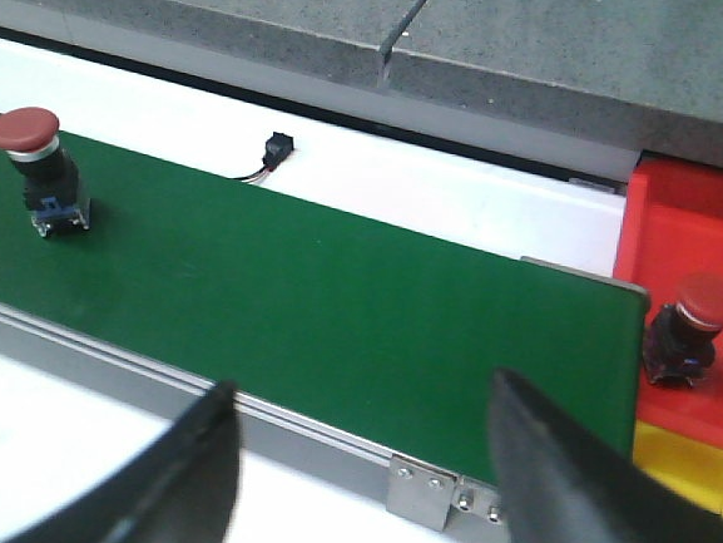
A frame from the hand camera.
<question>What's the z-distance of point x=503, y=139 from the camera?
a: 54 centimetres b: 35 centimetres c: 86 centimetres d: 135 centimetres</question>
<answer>a</answer>
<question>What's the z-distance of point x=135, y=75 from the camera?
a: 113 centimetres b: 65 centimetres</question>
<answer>b</answer>
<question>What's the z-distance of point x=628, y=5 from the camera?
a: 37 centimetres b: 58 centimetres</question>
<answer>b</answer>
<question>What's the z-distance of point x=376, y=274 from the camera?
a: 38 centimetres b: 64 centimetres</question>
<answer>a</answer>
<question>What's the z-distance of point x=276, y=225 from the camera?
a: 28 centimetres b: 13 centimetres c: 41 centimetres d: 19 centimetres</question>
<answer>c</answer>
